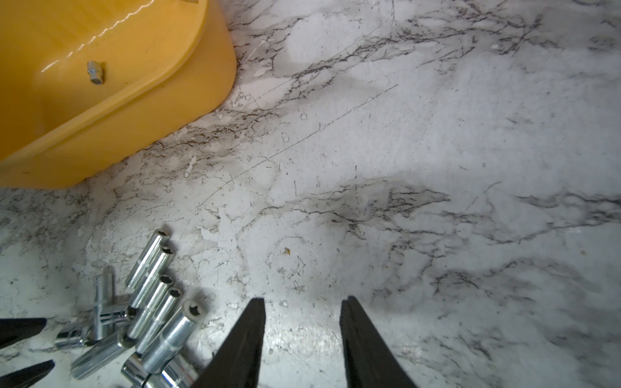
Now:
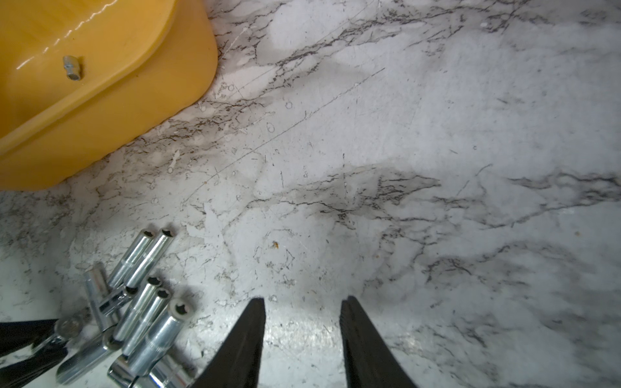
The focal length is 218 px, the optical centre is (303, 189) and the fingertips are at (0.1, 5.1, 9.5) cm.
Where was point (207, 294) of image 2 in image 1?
[219, 297]
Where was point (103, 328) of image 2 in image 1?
[118, 325]
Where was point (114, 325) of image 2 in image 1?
[128, 323]
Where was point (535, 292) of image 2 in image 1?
[540, 308]
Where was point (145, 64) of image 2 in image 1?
[172, 76]
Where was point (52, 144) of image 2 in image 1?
[77, 147]
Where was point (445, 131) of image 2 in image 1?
[456, 148]
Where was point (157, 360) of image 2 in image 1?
[170, 359]
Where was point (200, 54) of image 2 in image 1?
[221, 66]
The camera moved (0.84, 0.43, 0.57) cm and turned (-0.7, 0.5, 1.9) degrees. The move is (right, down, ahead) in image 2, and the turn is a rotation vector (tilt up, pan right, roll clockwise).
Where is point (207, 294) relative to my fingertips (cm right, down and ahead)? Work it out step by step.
Match in image 1: (219, 297)
Lens distortion: small
With the camera's turn undone = (219, 297) rotated by (0.7, -0.5, -1.9) degrees = (221, 297)
Parallax in x = 221 − 207 = 14 px
Pixels from centre = 221 − 303 = -82 px
Depth = (focal length × move right − pixels from centre × move ahead) / parallax = (218 × 0.84 − (-82) × 0.57) / 14 = (183.12 − (-46.74)) / 14 = 229.86 / 14 = 16.4 cm
Right of the camera ≈ -7.3 cm
Down from the camera ≈ 7.4 cm
From the fingertips = (right, down, depth) − fingertips = (-7.3, 7.4, 16.4) − (0.1, 5.1, 9.5) = (-7.4, 2.3, 6.9) cm
Would the fingertips close on that exact spot? no
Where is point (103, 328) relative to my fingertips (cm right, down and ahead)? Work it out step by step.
Match in image 1: (118, 325)
Lens distortion: small
With the camera's turn undone = (118, 325) rotated by (0.7, -0.5, -1.9) degrees = (121, 328)
Parallax in x = 121 − 103 = 18 px
Pixels from centre = 121 − 303 = -182 px
Depth = (focal length × move right − pixels from centre × move ahead) / parallax = (218 × 0.84 − (-182) × 0.57) / 18 = (183.12 − (-103.74)) / 18 = 286.86 / 18 = 15.9 cm
Right of the camera ≈ -14.6 cm
Down from the camera ≈ 9.5 cm
From the fingertips = (right, down, depth) − fingertips = (-14.6, 9.5, 15.9) − (0.1, 5.1, 9.5) = (-14.7, 4.4, 6.4) cm
Would the fingertips close on that exact spot? no
